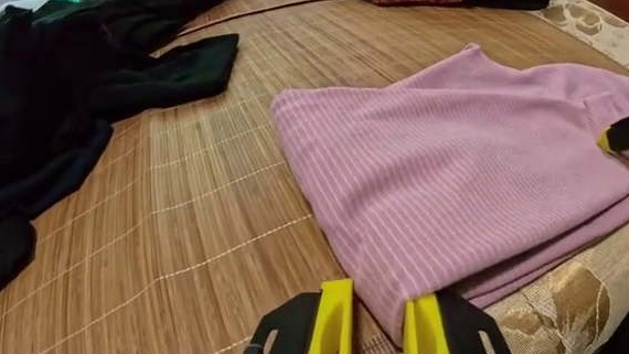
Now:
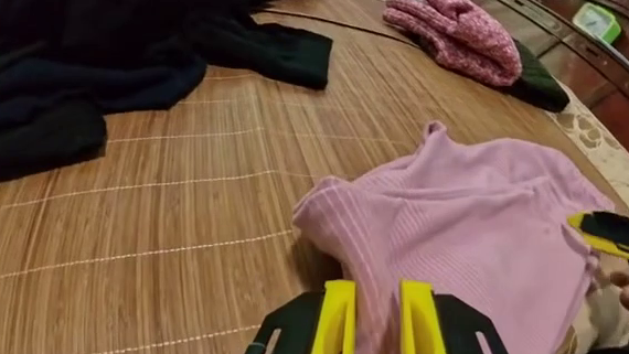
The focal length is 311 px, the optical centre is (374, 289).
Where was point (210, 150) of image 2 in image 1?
[106, 216]
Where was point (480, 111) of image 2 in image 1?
[433, 34]
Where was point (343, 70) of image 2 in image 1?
[252, 58]
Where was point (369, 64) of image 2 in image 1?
[285, 39]
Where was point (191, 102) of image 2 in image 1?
[100, 168]
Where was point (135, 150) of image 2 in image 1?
[54, 243]
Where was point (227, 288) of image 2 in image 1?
out of view
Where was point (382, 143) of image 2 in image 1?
hidden
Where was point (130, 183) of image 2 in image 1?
[51, 278]
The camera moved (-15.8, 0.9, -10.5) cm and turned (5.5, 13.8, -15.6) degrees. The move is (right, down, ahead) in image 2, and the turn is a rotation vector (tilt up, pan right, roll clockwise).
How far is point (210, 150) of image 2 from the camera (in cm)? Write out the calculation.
In image 1: (106, 216)
Lens distortion: too large to triangulate
Estimated depth ≈ 32.6 cm
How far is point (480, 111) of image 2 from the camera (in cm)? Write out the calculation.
In image 1: (433, 34)
Lens distortion: too large to triangulate
Estimated depth ≈ 73.7 cm
